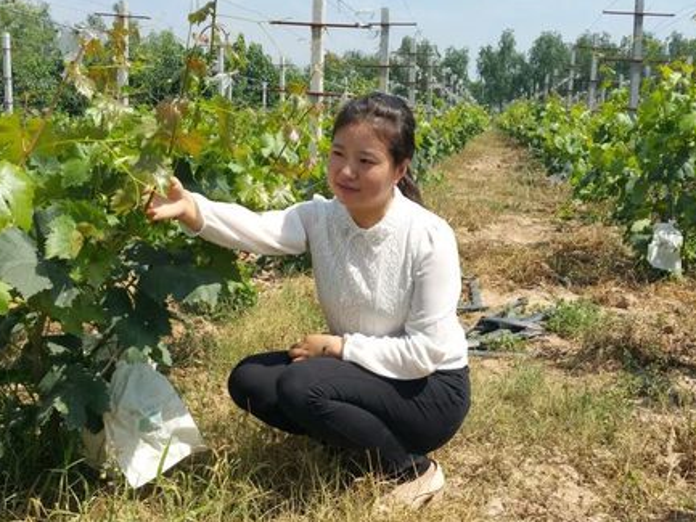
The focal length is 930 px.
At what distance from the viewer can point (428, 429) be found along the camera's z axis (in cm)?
270

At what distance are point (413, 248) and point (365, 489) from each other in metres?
0.69

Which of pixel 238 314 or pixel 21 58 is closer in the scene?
pixel 238 314

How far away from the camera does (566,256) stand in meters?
6.82

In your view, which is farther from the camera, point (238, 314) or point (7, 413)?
point (238, 314)

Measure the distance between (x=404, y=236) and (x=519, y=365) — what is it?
1.71 metres

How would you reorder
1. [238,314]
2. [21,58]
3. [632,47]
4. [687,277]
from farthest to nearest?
1. [21,58]
2. [632,47]
3. [687,277]
4. [238,314]

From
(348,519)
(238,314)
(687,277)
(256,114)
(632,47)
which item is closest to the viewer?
(348,519)

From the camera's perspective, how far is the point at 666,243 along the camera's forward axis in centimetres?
605

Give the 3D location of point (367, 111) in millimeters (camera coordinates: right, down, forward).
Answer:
(53, -417, 2592)

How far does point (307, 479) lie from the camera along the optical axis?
2708mm

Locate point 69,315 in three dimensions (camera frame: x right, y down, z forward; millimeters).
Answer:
(-666, 131, 2213)

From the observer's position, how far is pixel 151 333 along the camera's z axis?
94.5 inches

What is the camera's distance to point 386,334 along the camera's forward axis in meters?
2.75

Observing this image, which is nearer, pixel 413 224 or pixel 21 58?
pixel 413 224

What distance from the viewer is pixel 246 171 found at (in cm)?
378

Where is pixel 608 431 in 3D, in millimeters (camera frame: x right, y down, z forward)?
(915, 599, 3296)

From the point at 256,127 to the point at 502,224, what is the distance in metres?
5.04

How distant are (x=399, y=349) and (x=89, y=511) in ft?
3.10

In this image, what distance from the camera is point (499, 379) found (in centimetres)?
388

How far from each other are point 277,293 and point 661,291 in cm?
244

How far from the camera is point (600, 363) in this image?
4.33 m

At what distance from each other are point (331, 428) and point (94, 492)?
0.67 m
